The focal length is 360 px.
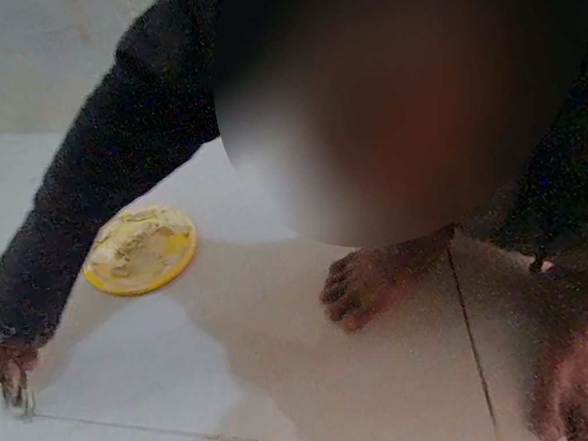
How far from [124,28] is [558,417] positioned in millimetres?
607

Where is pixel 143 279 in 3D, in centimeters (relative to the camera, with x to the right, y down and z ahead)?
(-24.0, 9.4, 55.9)

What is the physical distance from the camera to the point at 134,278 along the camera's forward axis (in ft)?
1.836

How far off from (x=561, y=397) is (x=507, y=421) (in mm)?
65

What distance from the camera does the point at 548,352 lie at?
0.445 metres

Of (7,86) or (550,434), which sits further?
(550,434)

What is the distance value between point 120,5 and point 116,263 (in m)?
0.410

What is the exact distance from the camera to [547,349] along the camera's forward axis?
445 millimetres

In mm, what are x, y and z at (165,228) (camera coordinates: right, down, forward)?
(-233, 15, 633)

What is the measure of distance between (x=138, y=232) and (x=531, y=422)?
23.99 inches

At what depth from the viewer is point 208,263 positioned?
1.962 feet

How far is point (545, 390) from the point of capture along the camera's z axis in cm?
44.1

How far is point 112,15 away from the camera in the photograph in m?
0.285

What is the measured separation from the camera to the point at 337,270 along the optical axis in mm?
571

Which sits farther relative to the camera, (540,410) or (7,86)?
(540,410)

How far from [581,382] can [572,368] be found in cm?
1.6

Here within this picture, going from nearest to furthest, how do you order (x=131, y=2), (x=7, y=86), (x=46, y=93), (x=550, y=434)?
1. (x=131, y=2)
2. (x=7, y=86)
3. (x=46, y=93)
4. (x=550, y=434)

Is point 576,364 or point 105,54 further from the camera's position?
point 576,364

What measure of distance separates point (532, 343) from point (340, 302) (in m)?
0.234

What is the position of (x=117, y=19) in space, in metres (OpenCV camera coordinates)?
(-0.150, -0.170, 0.296)

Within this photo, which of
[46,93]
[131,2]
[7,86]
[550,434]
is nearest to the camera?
[131,2]

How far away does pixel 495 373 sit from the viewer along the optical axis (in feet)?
1.508

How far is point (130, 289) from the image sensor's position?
54.7 cm
